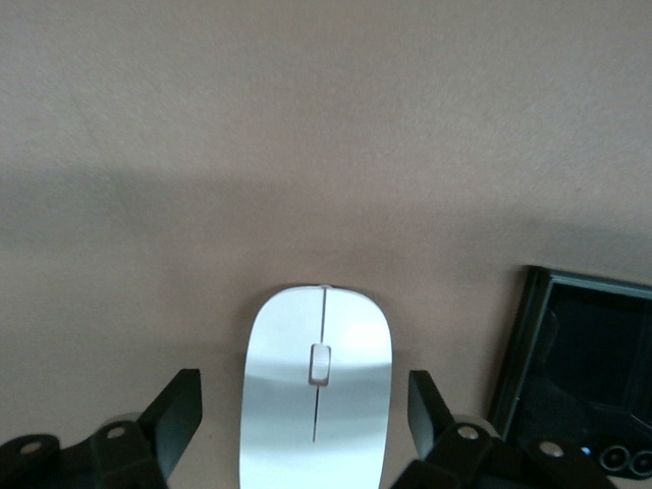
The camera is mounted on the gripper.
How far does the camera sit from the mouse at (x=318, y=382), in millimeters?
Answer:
149 millimeters.
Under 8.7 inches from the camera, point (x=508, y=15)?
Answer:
Yep.
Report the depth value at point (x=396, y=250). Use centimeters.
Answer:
16.0 centimeters.
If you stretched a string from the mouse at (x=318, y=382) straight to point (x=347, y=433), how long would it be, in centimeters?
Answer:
2.4 centimeters.
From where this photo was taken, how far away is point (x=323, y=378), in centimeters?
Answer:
14.9 centimeters.
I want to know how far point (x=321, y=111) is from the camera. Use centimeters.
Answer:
15.0 centimeters.
